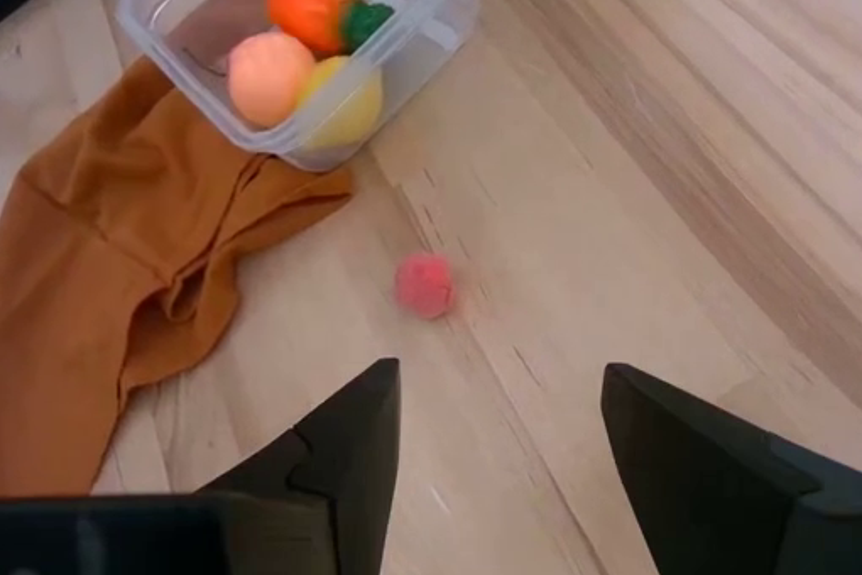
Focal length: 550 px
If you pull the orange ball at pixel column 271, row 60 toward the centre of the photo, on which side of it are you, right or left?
right

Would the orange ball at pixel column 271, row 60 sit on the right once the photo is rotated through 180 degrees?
yes

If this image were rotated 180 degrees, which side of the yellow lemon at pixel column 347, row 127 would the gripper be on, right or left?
left

